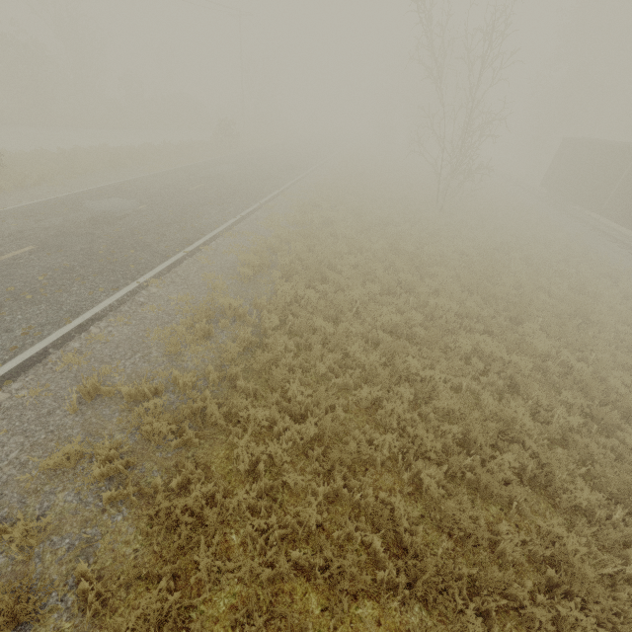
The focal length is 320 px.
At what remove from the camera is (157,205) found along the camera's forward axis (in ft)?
45.3

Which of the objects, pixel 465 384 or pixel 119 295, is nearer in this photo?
pixel 465 384

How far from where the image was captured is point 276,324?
812 cm

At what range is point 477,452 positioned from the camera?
5.92m

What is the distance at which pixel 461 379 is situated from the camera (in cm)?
746

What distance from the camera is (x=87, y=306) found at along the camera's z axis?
7.62 m

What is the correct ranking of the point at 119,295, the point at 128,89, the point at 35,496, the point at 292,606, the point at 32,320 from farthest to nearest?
the point at 128,89
the point at 119,295
the point at 32,320
the point at 35,496
the point at 292,606

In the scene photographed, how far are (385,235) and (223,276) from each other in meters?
8.16

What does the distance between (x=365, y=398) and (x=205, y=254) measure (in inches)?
309

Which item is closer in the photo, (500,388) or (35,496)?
(35,496)

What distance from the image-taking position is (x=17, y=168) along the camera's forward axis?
16.1 meters

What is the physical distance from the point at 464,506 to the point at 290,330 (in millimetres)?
5368

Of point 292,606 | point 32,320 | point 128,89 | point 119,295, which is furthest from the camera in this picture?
point 128,89

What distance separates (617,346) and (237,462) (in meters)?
11.9

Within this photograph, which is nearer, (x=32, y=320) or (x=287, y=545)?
(x=287, y=545)

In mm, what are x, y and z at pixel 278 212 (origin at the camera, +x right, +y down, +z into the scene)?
(-1912, -5327, 16312)

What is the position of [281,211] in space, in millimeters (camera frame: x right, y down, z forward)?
(-1781, -5445, 16516)

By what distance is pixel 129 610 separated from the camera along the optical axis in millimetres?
3689

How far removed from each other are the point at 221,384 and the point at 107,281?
482 centimetres

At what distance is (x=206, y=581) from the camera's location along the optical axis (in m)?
3.83

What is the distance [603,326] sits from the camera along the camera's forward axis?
10500mm

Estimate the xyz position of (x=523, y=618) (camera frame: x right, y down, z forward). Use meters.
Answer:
(2.67, 3.89, 4.06)
